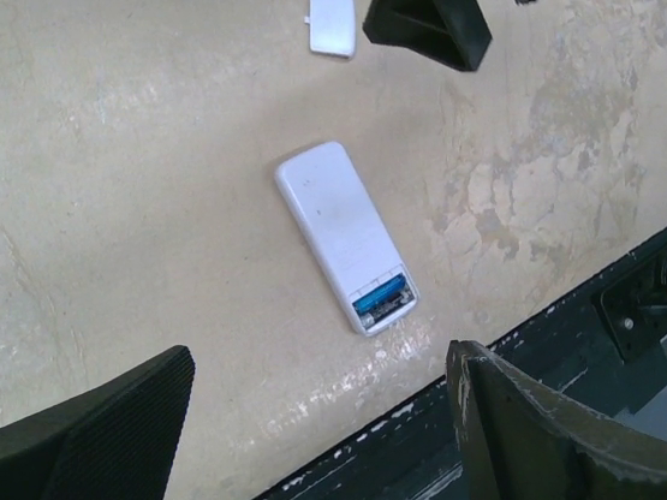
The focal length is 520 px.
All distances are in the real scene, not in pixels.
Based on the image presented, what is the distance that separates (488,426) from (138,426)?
0.239ft

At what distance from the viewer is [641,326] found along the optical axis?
17.80 inches

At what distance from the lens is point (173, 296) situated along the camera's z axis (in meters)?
0.328

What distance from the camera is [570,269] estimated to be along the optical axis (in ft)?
1.457

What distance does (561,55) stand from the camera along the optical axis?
18.42 inches

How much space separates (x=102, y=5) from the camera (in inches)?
13.13

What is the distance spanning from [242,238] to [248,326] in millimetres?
58

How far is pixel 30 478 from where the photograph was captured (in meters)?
0.069

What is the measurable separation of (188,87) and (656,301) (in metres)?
0.425

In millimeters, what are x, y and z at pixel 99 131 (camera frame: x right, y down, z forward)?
(-144, -73, 324)

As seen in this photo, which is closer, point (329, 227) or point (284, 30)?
point (329, 227)

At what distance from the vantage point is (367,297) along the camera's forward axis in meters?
0.358

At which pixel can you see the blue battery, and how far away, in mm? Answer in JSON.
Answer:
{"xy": [380, 296], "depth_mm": 363}

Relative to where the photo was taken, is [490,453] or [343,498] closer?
[490,453]

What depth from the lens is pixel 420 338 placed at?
0.385 meters

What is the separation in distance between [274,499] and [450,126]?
305 millimetres

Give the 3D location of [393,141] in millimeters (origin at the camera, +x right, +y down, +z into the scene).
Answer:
(46, -83, 396)

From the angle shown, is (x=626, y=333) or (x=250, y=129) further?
(x=626, y=333)
